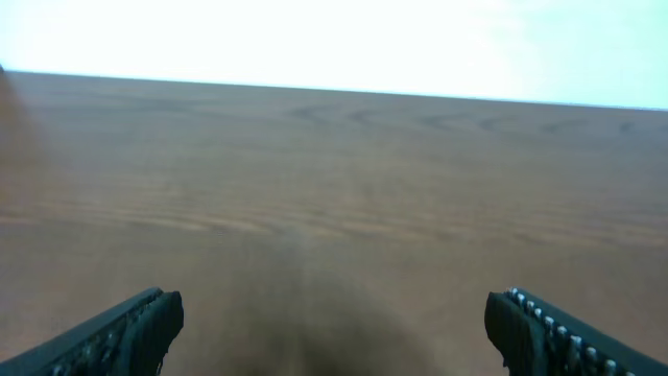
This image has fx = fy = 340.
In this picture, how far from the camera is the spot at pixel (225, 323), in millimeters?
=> 251 millimeters
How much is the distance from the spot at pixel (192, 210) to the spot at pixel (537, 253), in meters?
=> 0.341 meters
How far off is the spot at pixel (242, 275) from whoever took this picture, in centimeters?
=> 28.4 centimeters
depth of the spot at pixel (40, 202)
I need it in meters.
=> 0.336 meters
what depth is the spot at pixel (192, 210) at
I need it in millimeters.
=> 340 millimeters
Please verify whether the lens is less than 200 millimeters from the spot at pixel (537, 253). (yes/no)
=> no
